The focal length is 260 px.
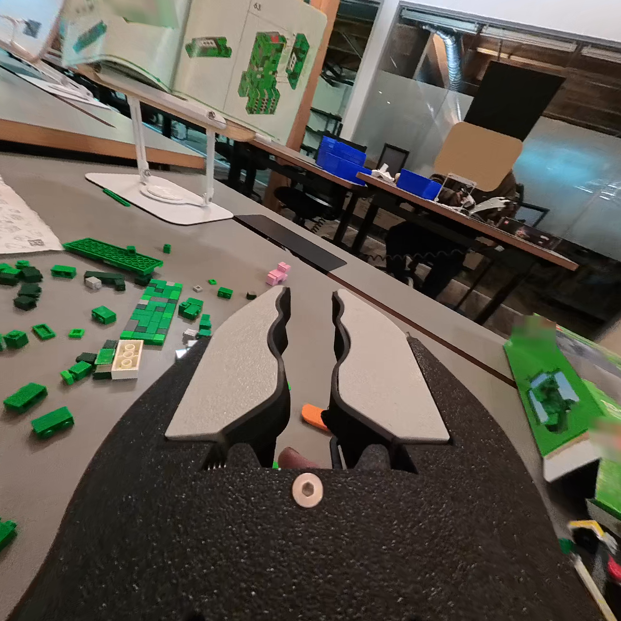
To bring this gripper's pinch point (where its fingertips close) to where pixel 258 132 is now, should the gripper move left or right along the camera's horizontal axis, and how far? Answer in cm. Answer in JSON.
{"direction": "left", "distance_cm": 8.4}

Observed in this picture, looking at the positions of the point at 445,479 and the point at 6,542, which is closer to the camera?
the point at 445,479

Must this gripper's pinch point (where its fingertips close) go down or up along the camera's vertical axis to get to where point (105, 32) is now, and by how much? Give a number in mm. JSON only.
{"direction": "up", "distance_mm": 375}

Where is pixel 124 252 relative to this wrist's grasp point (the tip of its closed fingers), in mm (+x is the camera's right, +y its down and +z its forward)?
(-220, -59, 164)

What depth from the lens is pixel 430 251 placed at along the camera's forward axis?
60.91 inches

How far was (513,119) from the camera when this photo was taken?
45.45 inches

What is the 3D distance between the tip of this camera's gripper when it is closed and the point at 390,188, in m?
1.60

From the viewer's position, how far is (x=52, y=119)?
529 millimetres

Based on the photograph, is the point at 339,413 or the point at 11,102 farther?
the point at 11,102

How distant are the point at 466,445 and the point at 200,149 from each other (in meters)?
4.00

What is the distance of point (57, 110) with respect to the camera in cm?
60.5

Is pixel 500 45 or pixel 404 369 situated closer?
pixel 404 369

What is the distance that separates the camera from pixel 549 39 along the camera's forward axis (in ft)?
8.20

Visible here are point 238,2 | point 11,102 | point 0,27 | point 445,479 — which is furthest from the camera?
point 0,27

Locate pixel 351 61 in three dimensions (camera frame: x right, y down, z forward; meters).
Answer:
(0.586, -3.535, 3.700)

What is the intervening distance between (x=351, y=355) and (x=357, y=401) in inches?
0.71

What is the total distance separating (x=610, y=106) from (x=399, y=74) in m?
2.13

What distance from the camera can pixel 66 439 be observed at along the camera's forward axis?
6.09 inches

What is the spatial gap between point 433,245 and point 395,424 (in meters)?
1.71

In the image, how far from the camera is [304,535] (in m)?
0.04

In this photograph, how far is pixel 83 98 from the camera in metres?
0.84

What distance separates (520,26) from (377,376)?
415.1 cm

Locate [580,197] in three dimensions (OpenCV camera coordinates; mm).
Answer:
(2809, -1180, 2711)

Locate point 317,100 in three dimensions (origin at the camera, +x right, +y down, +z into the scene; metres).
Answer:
(0.107, -3.218, 3.997)

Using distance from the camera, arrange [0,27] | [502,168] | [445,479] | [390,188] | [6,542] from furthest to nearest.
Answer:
1. [390,188]
2. [502,168]
3. [0,27]
4. [6,542]
5. [445,479]

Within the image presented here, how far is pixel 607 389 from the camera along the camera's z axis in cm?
28.3

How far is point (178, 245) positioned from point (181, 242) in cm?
1.4
